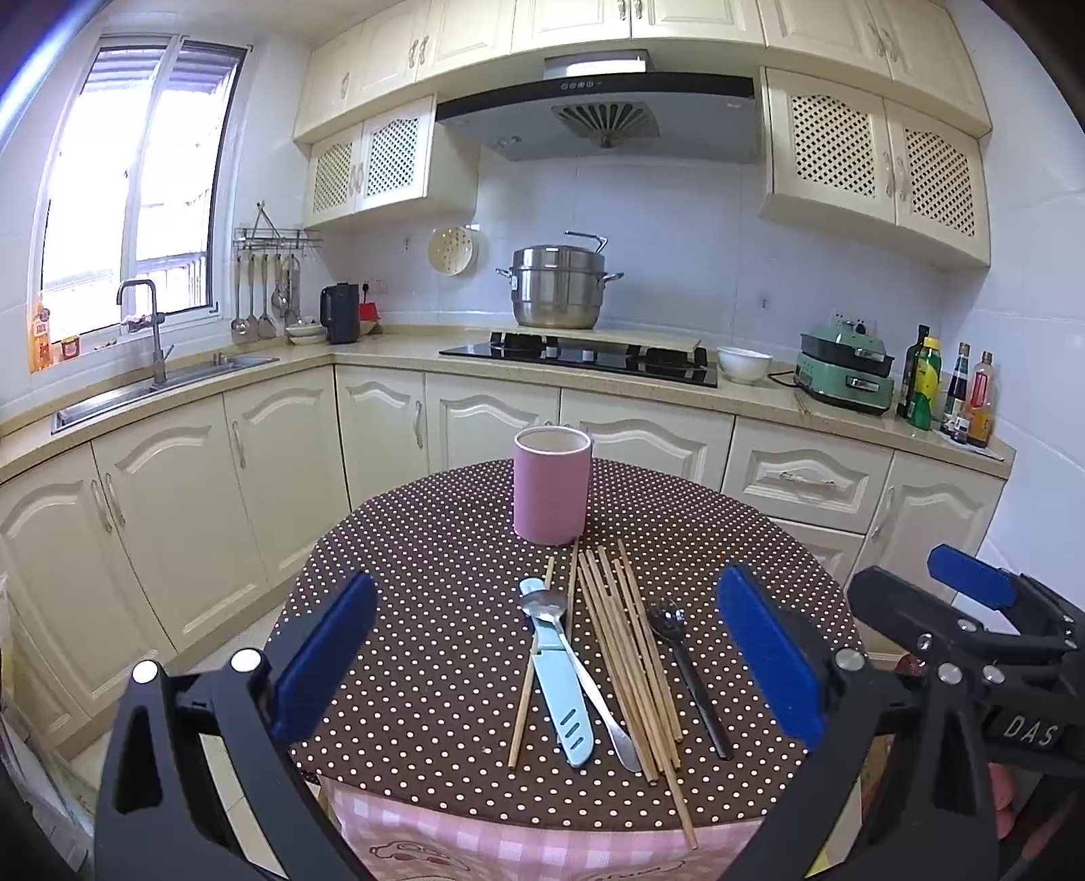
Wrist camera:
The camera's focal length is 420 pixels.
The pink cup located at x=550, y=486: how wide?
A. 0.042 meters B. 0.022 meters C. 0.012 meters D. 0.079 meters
D. 0.079 meters
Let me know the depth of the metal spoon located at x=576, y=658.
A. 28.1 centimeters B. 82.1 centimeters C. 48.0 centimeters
A. 28.1 centimeters
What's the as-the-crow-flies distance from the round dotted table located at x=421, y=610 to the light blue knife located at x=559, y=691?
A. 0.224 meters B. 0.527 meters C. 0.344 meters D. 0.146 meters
D. 0.146 meters
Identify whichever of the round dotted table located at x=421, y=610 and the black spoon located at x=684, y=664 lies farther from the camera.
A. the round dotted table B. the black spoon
A. the round dotted table
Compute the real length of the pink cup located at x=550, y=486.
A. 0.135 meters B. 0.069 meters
A. 0.135 meters
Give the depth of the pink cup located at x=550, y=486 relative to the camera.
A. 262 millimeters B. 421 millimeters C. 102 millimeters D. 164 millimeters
B. 421 millimeters
